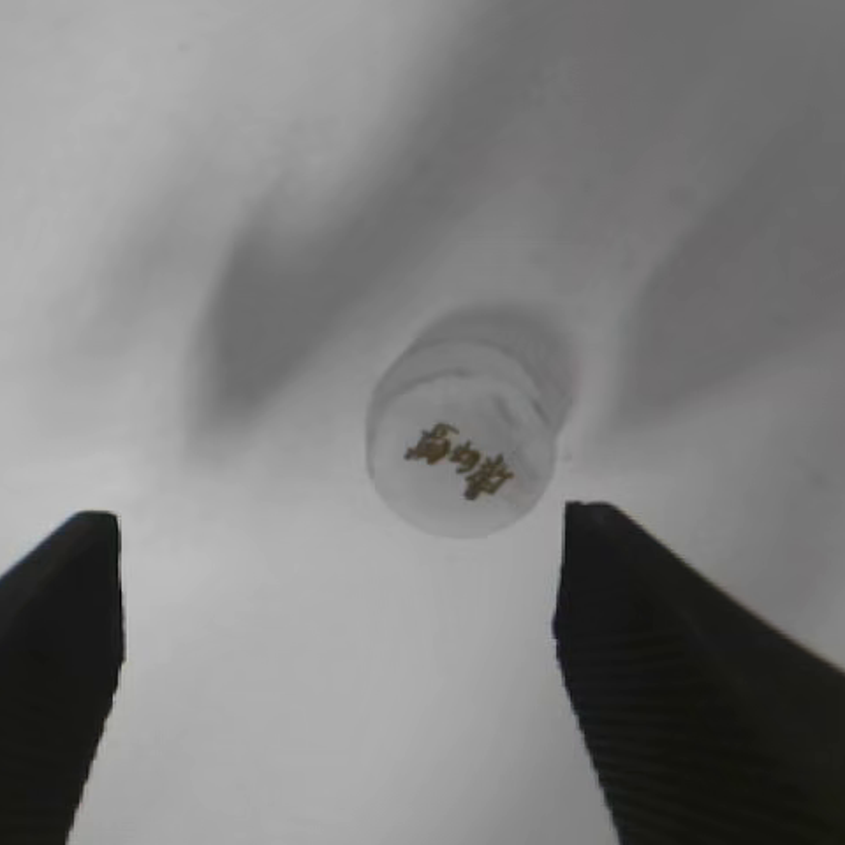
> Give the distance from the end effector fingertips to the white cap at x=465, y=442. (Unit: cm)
2.5 centimetres in a straight line.
